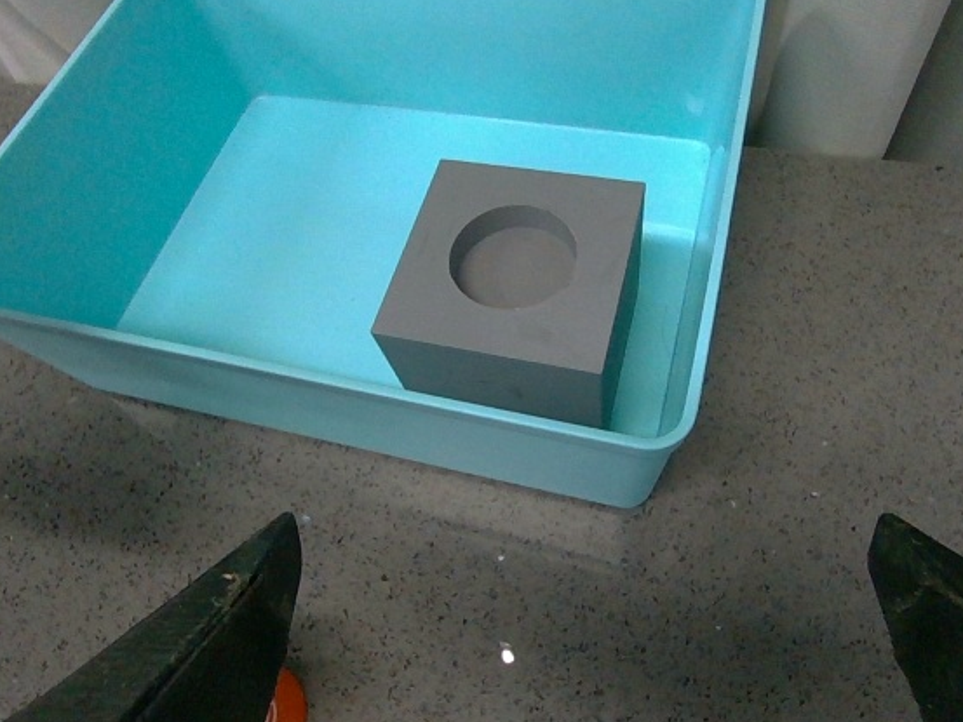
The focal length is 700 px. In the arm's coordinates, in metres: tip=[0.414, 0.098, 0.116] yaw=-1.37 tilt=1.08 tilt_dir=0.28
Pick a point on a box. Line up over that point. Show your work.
Box: pixel (185, 352)
Going straight down, the gripper lands at: (604, 703)
Gap right in the picture ≈ -0.141 m
Gap up in the picture ≈ 0.103 m
Picture right, in the arm's axes = (cos(yaw), sin(yaw)) = (cos(-1.37), sin(-1.37)) = (0.199, -0.980)
Picture up, in the arm's axes = (-sin(yaw), cos(yaw)) = (0.980, 0.199)
Move = gap right × picture right + gap up × picture up = -0.141 × (0.199, -0.980) + 0.103 × (0.980, 0.199) = (0.073, 0.159) m
Target = tip + move = (0.414, 0.098) + (0.073, 0.159) = (0.487, 0.257) m
Length of the move = √(0.073² + 0.159²) = 0.175 m
Lined up before the move (within 0.02 m)? 0.175 ≥ 0.02, so no
